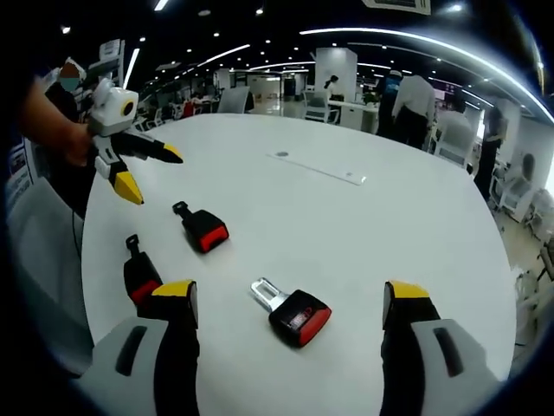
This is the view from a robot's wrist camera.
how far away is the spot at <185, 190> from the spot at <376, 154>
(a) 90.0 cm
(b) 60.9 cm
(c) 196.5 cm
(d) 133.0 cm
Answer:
b
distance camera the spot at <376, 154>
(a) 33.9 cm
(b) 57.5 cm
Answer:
b
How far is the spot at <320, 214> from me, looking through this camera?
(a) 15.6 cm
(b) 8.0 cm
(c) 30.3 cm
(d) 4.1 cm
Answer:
c
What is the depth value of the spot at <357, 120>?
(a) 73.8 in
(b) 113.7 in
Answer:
b
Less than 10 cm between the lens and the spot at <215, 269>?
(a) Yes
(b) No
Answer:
b
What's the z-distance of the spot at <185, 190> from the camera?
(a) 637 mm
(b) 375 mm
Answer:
b
